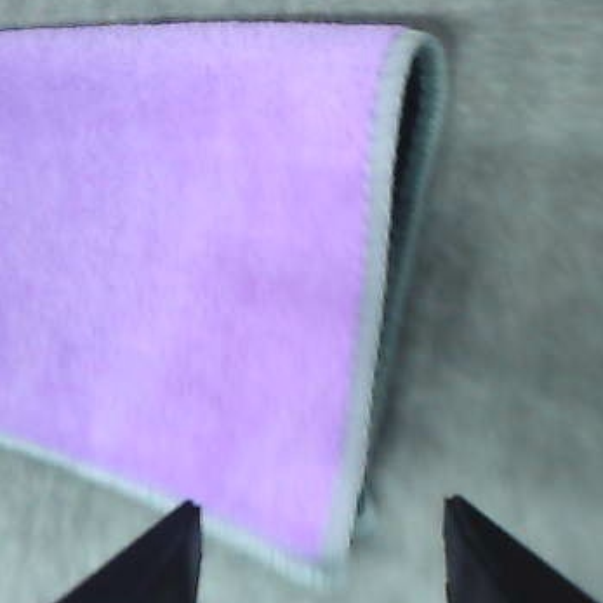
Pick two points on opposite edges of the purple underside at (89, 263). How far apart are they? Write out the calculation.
Physical size ≈ 12.5 cm
Opposite edges: (69, 460), (115, 26)
Size in the image = sqrt((115 - 69)^2 + (460 - 26)^2) = 436 px
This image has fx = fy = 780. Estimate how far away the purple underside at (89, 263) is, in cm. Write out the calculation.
Depth = focal length * physical size / size in the image = 780 * 12.5 / 436 = 22.4 cm
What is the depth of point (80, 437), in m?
0.234
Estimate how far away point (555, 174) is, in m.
0.167
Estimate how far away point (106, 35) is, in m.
0.216
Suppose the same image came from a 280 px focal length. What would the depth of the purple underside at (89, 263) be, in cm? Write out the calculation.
Depth = focal length * physical size / size in the image = 280 * 12.5 / 436 = 8.0 cm
